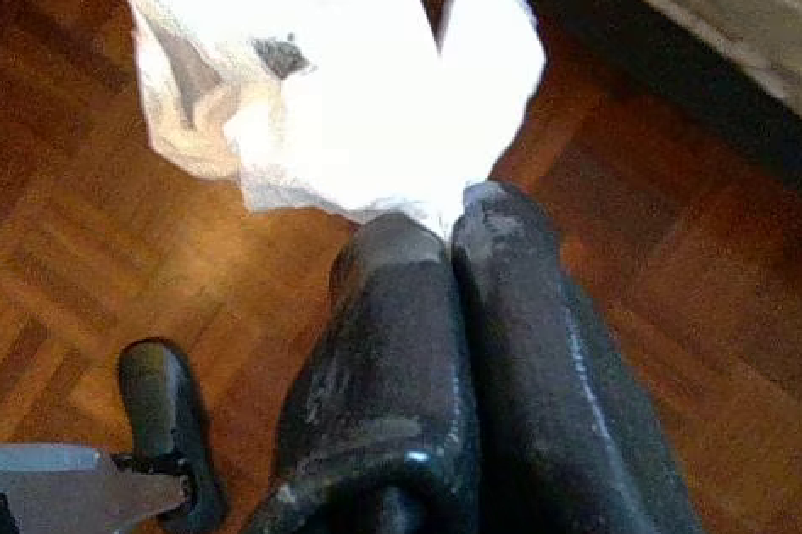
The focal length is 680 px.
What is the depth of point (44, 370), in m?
0.676
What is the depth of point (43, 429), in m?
0.679
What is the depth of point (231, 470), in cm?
67.4
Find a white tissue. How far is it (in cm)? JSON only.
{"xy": [297, 77], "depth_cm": 9.8}
